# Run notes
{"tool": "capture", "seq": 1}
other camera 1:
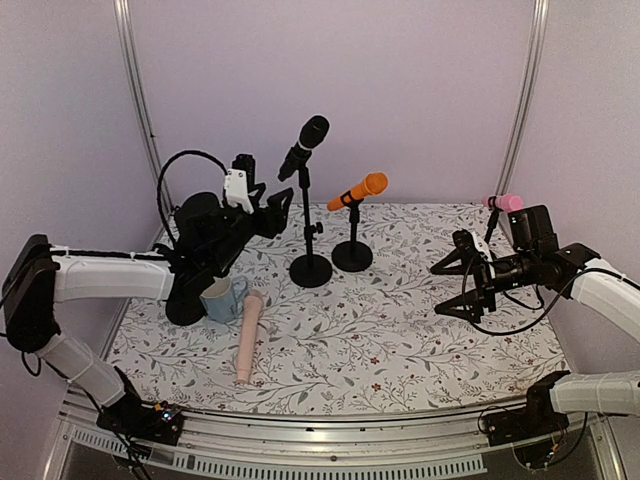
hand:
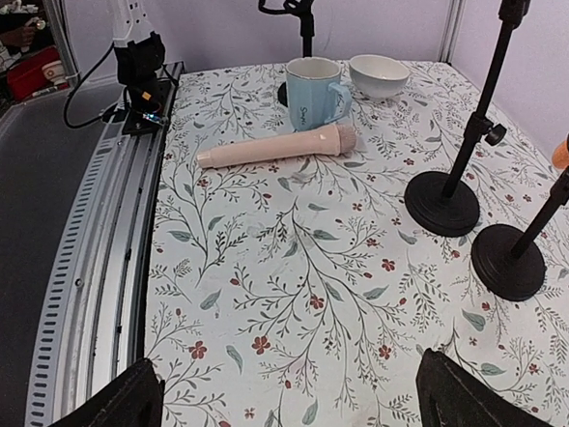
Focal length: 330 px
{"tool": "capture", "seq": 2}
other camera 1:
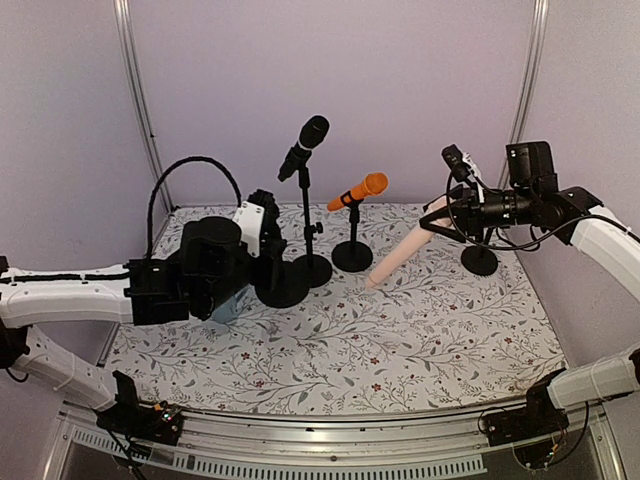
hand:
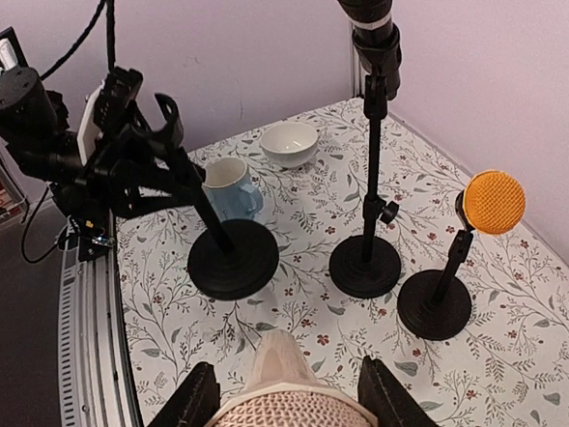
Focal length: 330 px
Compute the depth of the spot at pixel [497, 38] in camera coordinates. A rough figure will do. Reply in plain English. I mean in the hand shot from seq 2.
Somewhere near 17 in.
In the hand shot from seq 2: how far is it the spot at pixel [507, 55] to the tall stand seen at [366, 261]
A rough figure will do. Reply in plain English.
roughly 17 in
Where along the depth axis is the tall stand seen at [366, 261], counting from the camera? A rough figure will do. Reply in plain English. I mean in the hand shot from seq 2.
I'd say 19 in.
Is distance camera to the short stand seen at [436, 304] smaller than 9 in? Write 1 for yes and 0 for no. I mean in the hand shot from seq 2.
0
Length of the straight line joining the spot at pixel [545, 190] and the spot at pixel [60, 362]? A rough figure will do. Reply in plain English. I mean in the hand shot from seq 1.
~29 in
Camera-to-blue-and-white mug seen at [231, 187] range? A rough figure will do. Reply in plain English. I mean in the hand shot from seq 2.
About 20 in from the camera.
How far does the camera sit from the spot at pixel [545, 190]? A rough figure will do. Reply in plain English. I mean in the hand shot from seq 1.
17 in.
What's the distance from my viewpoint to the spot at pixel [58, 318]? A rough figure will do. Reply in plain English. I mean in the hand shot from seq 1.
Roughly 12 in from the viewpoint.
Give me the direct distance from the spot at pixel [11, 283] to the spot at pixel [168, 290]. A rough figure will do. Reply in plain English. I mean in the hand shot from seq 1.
Best guess: 10 in.
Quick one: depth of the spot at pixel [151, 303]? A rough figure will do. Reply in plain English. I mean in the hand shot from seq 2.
Its depth is about 19 in.
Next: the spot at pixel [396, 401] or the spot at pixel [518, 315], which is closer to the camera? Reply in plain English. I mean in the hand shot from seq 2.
The spot at pixel [396, 401].
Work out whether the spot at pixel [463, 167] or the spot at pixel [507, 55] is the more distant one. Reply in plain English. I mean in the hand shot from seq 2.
Probably the spot at pixel [463, 167].
